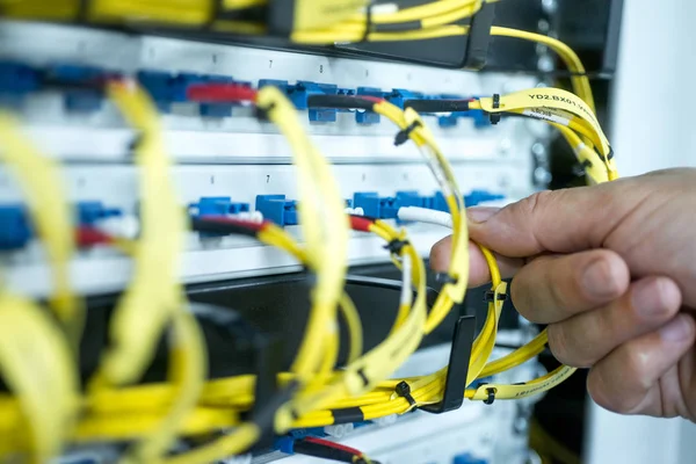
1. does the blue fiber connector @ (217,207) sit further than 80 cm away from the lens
no
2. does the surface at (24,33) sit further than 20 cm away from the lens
yes
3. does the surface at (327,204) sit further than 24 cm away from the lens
yes
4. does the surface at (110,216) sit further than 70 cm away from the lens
no
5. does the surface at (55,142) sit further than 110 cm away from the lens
no
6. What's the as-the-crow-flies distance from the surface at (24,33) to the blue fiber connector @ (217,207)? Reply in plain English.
distance from the surface at (24,33) to the blue fiber connector @ (217,207) is roughly 11.4 cm
